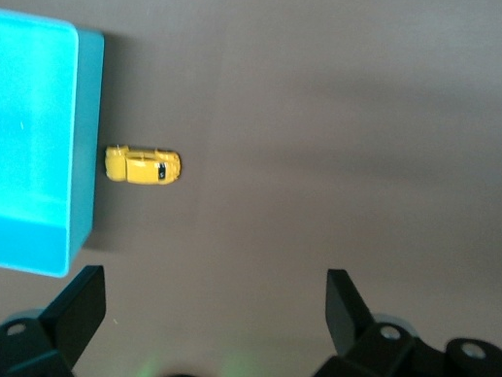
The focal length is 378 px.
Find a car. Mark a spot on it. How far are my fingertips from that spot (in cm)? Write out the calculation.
Where the fingertips would meet: at (216, 290), depth ≈ 16.4 cm
Car: at (144, 167), depth ≈ 51.8 cm
Ahead = object depth - fingertip depth = 51.8 - 16.4 = 35.4 cm
Right of the fingertips ≈ -12.1 cm
Down from the fingertips ≈ -3.5 cm
Straight-line distance = √(ahead² + right² + down²) = √(35.4² + (-12.1)² + (-3.5)²) = 37.6 cm
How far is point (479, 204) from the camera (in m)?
0.547
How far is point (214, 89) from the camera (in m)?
0.513
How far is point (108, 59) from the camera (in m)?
0.506
